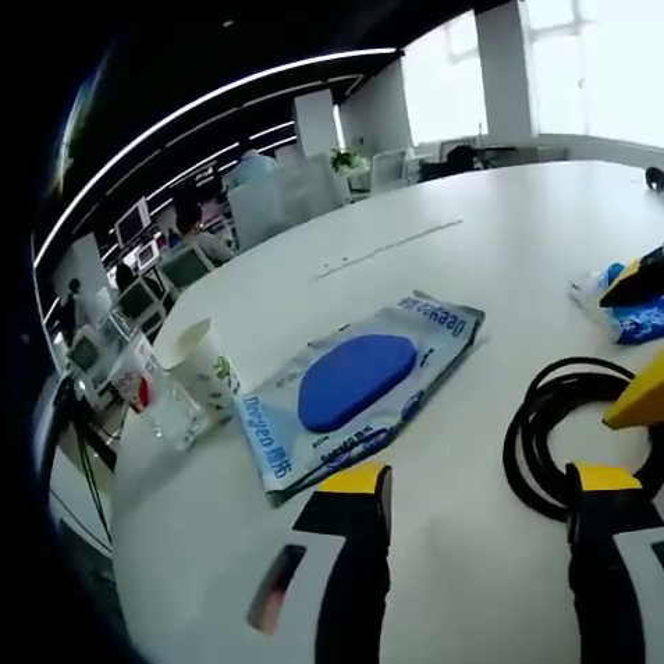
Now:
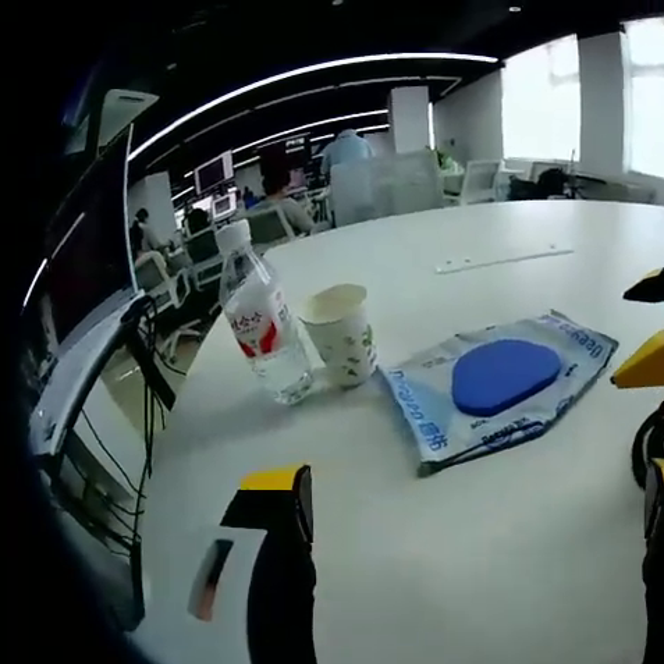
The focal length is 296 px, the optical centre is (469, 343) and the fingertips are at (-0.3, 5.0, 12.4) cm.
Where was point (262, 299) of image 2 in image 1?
[131, 357]
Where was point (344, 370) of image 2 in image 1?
[212, 407]
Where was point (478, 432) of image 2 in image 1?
[318, 451]
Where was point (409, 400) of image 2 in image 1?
[260, 426]
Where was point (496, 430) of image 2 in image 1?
[335, 447]
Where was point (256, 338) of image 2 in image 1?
[136, 395]
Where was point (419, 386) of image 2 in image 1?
[272, 409]
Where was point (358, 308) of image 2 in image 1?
[201, 343]
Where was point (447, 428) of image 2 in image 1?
[292, 451]
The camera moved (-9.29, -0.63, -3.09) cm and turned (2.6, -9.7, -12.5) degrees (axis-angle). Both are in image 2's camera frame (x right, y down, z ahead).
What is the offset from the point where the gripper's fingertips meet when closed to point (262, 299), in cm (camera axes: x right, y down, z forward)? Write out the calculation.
Same point in image 1: (131, 357)
Lens distortion: too large to triangulate
Depth ≈ 19.4 cm
Right of the camera ≈ -16.7 cm
Down from the camera ≈ -3.6 cm
Offset = (right, down, depth) − fingertips = (-16.7, -3.6, 19.4) − (-0.3, 5.0, 12.4) = (-16.4, -8.6, 7.0) cm
Between the fingers? no
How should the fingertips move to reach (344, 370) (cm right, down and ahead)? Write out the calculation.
Same point in image 1: (212, 407)
Lens distortion: too large to triangulate
Depth ≈ 25.4 cm
Right of the camera ≈ -11.5 cm
Down from the camera ≈ 2.5 cm
Offset = (right, down, depth) − fingertips = (-11.5, 2.5, 25.4) − (-0.3, 5.0, 12.4) = (-11.2, -2.5, 13.0) cm
Between the fingers? no
